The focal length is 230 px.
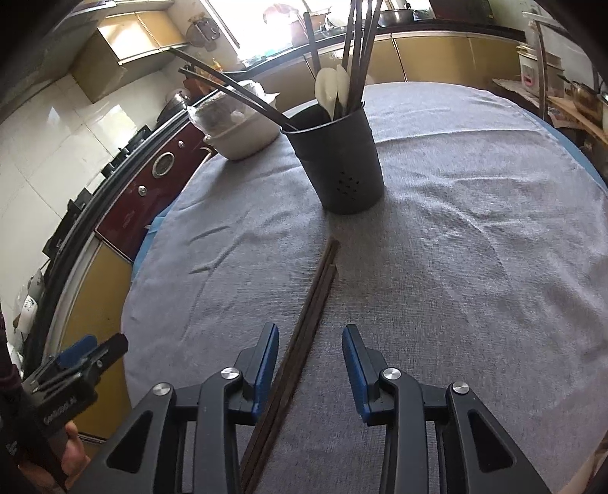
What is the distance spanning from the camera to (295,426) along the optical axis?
143mm

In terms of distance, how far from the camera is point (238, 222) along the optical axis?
1.026 feet

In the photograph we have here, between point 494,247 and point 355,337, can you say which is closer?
point 355,337

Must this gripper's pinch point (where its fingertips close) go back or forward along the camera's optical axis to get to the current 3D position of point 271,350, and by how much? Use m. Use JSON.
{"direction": "back", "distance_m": 0.028}

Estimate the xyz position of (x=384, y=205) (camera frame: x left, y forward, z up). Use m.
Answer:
(-0.078, 0.223, 0.063)

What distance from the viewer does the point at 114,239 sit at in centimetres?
38.9

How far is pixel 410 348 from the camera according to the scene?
0.14m

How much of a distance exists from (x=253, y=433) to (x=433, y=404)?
0.15m

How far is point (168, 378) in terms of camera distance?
0.21 m

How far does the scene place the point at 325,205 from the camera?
9.73 inches

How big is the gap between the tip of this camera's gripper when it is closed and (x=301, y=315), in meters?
0.06

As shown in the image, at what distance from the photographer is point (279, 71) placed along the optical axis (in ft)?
2.61

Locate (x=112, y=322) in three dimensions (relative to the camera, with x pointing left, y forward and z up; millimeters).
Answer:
(412, 356, -114)

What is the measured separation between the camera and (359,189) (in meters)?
0.21

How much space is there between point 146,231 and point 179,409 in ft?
1.86

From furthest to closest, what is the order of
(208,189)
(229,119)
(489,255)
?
(208,189) > (229,119) > (489,255)

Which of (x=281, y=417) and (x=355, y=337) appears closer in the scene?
(x=355, y=337)

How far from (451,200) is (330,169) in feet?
0.40

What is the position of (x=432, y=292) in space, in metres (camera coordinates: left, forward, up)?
(-0.094, 0.158, -0.018)

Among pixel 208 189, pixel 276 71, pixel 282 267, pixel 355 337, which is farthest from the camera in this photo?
pixel 276 71

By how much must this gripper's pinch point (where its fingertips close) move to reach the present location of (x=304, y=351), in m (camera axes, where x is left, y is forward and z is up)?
(0.004, 0.045, -0.029)

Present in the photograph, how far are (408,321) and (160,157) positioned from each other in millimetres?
720

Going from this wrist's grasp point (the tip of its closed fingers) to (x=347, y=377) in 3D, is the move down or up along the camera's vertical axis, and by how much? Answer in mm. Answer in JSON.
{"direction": "down", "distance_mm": 41}

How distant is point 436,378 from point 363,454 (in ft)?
0.23

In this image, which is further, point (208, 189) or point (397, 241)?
point (208, 189)

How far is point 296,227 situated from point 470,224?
180 mm

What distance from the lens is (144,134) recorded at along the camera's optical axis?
677 millimetres
